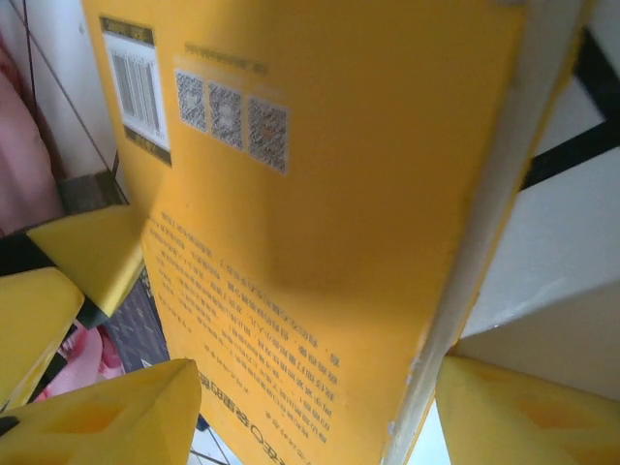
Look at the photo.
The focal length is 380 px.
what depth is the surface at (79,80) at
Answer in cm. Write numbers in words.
nineteen centimetres
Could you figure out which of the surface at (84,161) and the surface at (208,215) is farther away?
the surface at (84,161)
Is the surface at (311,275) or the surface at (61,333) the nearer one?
the surface at (311,275)
